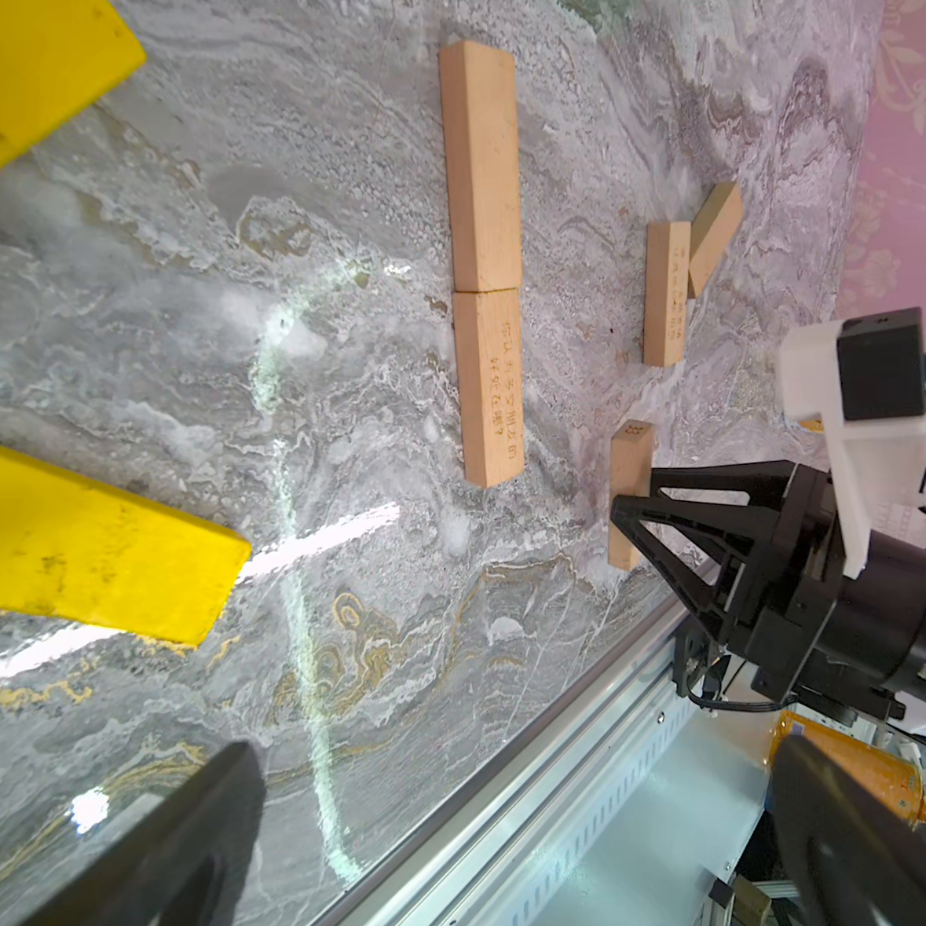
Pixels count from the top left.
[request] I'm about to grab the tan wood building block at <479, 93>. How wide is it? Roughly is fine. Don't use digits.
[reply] One inch
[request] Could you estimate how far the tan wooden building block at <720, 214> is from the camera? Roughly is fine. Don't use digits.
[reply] Thirteen inches
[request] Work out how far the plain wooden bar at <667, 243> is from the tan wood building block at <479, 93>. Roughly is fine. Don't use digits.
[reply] Six inches
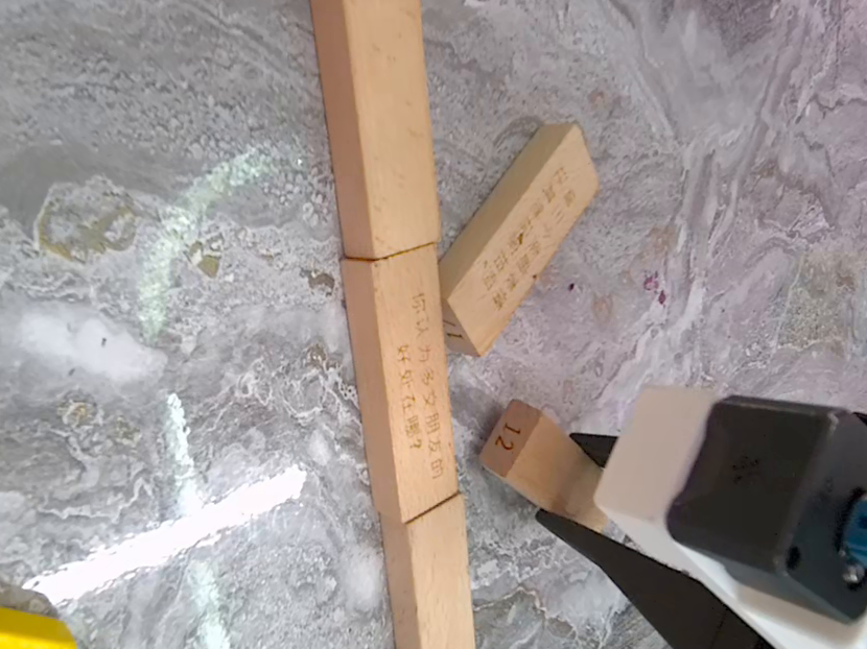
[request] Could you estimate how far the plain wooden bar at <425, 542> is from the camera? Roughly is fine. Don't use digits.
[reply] Nine inches
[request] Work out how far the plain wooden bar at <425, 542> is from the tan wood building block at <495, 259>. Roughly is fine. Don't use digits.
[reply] Three inches
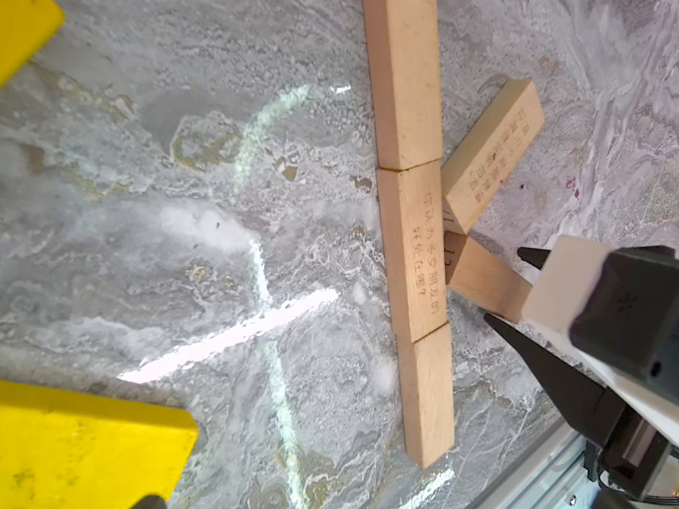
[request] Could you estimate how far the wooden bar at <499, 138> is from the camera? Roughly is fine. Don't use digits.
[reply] Eight inches
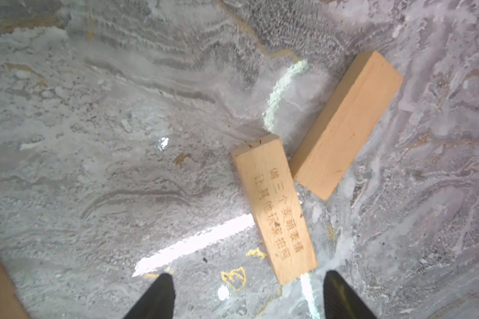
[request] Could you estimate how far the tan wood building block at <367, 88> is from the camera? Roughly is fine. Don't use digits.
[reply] Five inches
